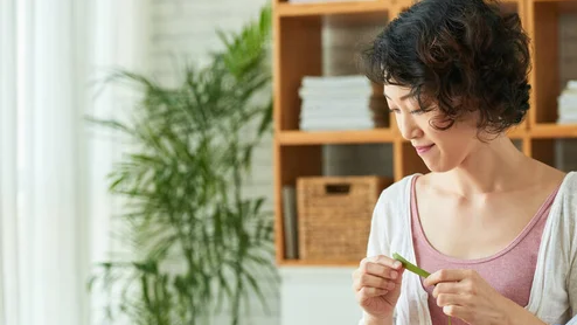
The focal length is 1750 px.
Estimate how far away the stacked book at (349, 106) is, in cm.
424.2
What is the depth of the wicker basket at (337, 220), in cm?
424.0
